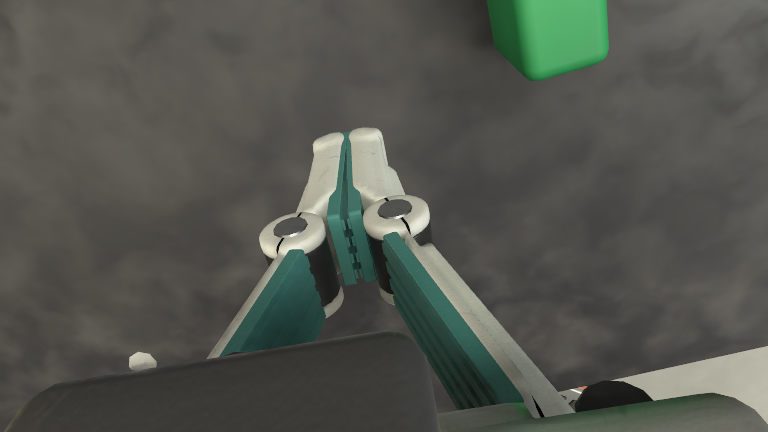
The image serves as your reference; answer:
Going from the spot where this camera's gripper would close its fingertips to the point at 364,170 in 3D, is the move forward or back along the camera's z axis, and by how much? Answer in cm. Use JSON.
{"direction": "back", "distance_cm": 2.5}

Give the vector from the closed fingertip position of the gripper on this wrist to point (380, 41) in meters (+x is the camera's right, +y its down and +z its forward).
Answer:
(0.009, -0.075, 0.076)

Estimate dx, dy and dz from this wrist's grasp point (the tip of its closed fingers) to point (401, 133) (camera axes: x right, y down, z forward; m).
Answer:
(0.020, -0.033, 0.102)

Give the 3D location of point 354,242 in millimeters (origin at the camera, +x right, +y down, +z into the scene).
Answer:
(-8, 7, 135)

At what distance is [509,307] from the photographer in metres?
0.344

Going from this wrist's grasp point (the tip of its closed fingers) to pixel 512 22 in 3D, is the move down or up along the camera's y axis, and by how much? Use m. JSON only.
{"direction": "up", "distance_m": 0.062}

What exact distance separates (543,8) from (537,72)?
0.077 ft

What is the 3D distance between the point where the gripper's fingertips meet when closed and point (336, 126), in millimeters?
106

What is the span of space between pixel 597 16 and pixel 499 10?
0.042 m

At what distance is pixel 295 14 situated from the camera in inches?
9.46

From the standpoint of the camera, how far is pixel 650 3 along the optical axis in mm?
244

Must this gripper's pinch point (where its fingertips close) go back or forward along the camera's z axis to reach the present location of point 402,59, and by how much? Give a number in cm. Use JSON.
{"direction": "forward", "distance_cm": 8.1}

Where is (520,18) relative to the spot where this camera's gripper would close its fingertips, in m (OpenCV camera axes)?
(0.061, -0.061, 0.013)

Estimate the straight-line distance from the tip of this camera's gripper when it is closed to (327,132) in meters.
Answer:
0.107

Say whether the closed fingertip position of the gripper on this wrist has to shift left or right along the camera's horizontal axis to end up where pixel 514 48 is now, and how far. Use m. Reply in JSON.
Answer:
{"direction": "right", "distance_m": 0.063}

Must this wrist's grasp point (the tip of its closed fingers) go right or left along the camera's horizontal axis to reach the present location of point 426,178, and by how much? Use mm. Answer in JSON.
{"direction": "right", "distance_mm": 35}

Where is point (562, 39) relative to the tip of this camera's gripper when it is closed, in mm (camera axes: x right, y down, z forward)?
(78, -54, 15)

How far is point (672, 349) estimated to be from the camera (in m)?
0.372

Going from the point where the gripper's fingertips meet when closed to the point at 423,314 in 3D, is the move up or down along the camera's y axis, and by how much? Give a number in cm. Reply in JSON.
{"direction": "down", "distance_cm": 3.3}
